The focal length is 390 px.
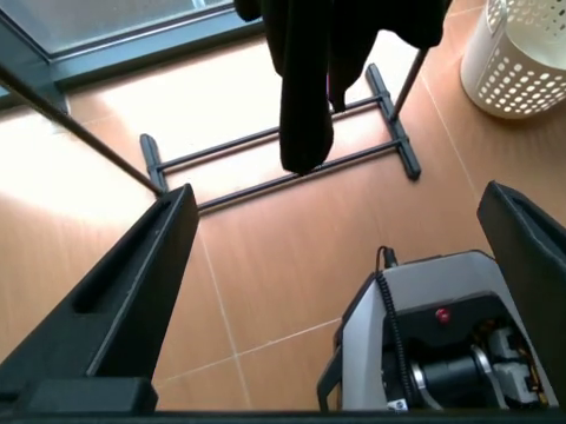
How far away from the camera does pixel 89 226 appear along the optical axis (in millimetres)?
1187

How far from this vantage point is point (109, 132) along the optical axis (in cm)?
124.4

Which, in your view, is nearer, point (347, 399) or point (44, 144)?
point (347, 399)

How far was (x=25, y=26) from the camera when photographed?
3.644ft

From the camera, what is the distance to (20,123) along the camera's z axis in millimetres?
1284

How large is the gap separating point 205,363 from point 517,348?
0.805 metres

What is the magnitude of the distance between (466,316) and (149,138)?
101.9 cm

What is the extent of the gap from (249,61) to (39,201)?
78.4 cm

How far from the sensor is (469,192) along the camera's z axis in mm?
1099

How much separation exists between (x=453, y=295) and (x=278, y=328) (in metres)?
0.485

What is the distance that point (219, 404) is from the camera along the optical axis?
1.053m

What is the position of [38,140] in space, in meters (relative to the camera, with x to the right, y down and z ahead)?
(-0.771, -0.226, 1.262)

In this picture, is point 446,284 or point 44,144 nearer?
point 446,284

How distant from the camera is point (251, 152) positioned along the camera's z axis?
47.21 inches

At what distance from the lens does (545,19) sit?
3.440 ft

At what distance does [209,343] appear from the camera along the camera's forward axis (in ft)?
3.609

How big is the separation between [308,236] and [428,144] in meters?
0.464

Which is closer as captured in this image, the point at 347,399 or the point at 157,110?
the point at 347,399

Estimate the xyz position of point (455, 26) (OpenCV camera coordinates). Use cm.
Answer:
(57.9, -62.3, 122.7)

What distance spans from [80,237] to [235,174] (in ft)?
1.620

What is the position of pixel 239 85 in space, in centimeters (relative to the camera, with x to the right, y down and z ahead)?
(-13.6, -41.2, 125.2)
